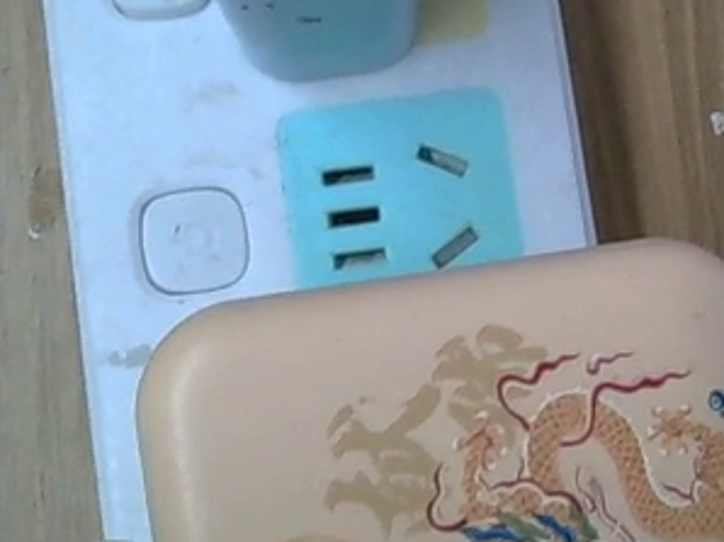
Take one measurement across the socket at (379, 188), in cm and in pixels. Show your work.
Actual size: about 3.4 cm
Endpoints: (287, 202), (511, 169)
Size in pixels = sqrt((511 - 287)^2 + (202 - 169)^2) = 226 px
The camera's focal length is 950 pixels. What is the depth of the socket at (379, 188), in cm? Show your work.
Depth = focal length * actual size / size in pixels = 950 * 3.4 / 226 = 14.3 cm
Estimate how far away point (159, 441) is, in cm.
8.0
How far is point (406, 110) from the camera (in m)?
0.14
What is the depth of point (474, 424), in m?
0.08
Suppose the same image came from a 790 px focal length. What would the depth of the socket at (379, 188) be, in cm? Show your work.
Depth = focal length * actual size / size in pixels = 790 * 3.4 / 226 = 11.9 cm
